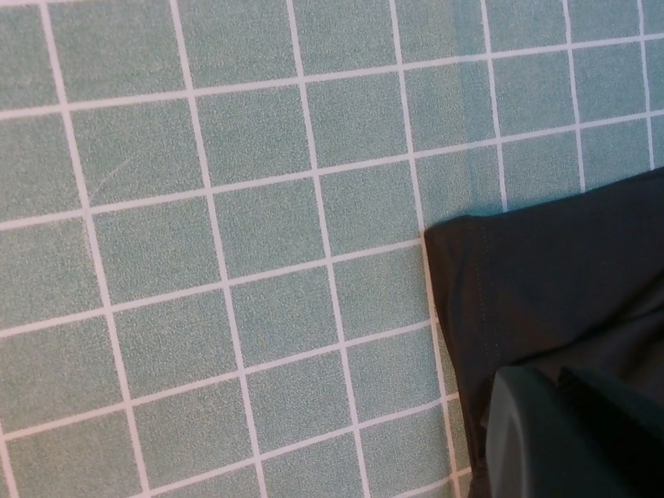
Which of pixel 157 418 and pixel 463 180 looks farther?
pixel 463 180

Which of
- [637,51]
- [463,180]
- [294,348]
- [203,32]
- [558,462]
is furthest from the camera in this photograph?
[637,51]

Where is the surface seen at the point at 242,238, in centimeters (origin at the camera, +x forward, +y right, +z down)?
(26.2, -3.8, -0.4)

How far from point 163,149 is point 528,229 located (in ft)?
0.568

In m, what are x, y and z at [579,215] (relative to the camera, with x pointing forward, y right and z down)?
(0.318, 0.123, -0.017)

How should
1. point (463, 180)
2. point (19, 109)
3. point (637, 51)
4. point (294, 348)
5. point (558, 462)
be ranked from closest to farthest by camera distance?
point (558, 462)
point (19, 109)
point (294, 348)
point (463, 180)
point (637, 51)

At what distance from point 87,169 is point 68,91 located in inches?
1.16

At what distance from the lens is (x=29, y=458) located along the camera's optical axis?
9.33 inches

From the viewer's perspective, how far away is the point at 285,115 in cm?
26.5

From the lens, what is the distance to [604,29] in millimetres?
325

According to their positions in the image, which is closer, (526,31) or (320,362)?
(320,362)

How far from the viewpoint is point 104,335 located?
24.4 centimetres

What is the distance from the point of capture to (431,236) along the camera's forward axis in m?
0.290

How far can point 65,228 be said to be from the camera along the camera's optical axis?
0.236m

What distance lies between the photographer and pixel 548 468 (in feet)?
0.283

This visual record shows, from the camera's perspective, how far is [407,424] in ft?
0.979

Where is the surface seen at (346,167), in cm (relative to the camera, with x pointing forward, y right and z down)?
(27.7, 0.6, -3.6)

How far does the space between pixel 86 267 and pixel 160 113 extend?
67mm

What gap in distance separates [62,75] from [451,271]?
0.182m

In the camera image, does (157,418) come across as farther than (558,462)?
Yes

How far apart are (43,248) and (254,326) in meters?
0.090

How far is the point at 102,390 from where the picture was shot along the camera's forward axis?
0.805 ft
